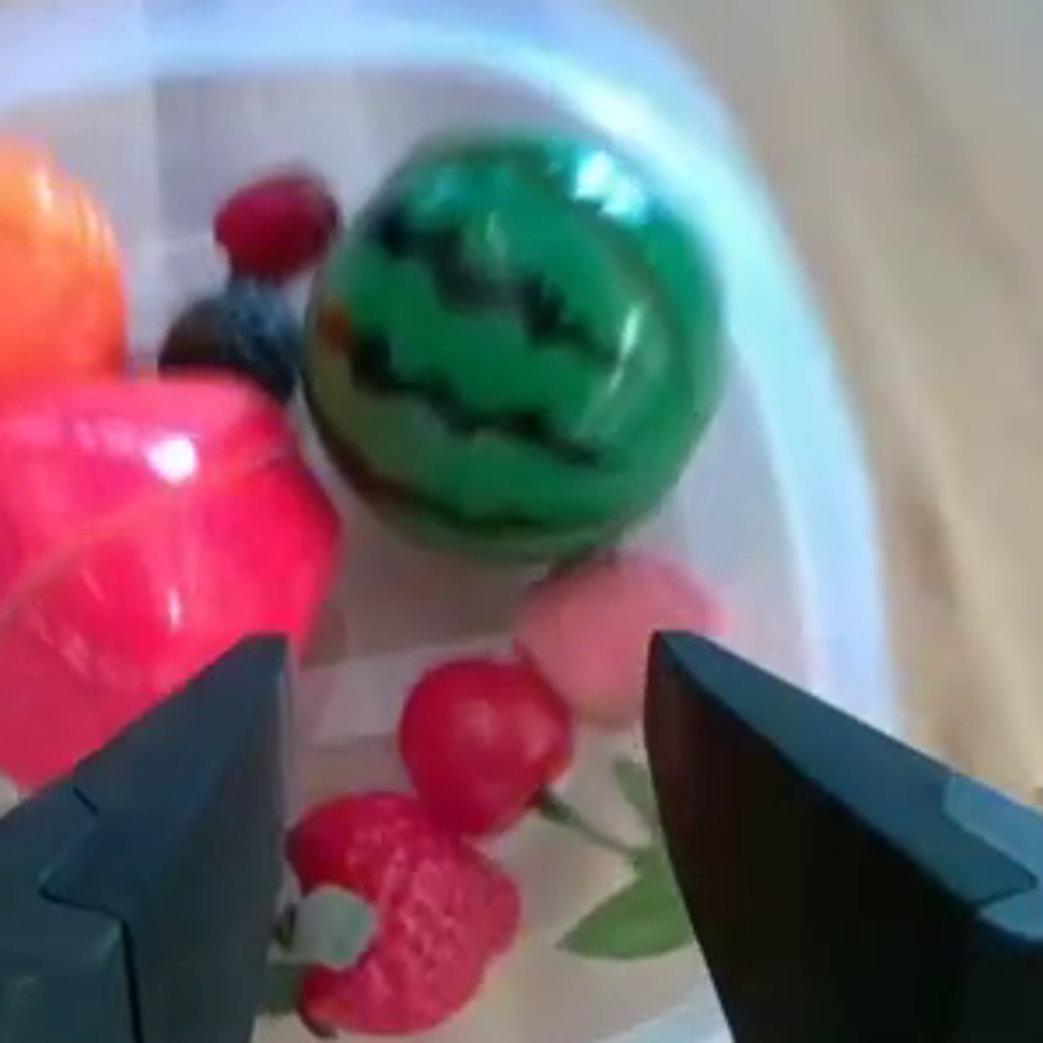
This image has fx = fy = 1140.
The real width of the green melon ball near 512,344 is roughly 5 cm.
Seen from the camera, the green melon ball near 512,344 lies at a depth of 14 cm.
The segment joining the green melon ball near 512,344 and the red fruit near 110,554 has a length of 6 cm.
